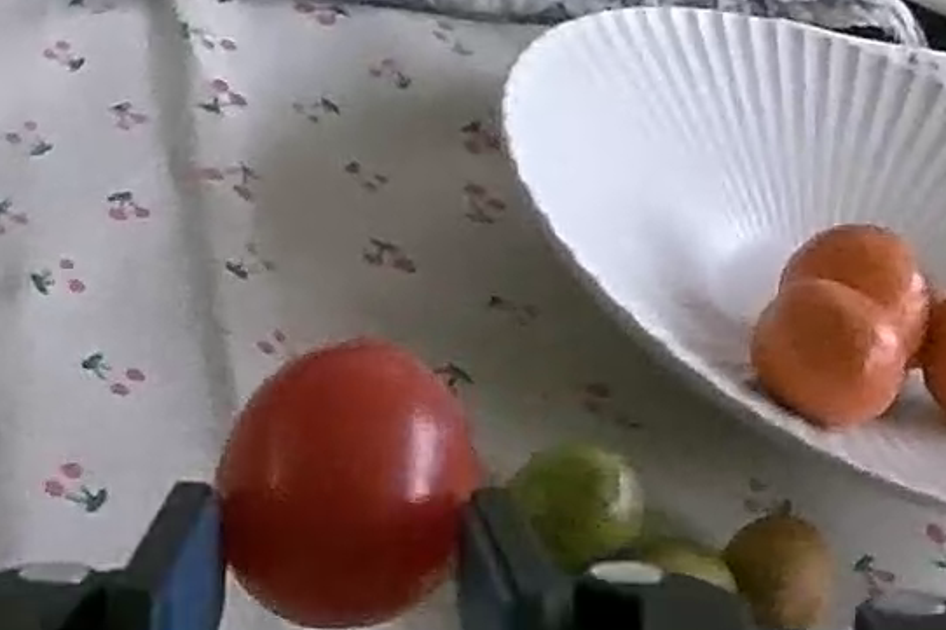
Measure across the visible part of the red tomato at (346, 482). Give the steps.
Actual size ≈ 3.6 cm
Endpoints: (300, 626), (392, 344)
Size in pixels = √((392 − 300)² + (626 − 344)²) = 297 px
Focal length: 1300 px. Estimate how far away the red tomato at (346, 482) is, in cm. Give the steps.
Depth = focal length × actual size ÷ size in pixels = 1300 × 3.6 ÷ 297 = 15.8 cm
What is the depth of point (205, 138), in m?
0.35
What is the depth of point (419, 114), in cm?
38.7
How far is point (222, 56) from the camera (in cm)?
38.2
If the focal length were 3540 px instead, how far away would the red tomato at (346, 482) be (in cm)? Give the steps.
Depth = focal length × actual size ÷ size in pixels = 3540 × 3.6 ÷ 297 = 42.9 cm
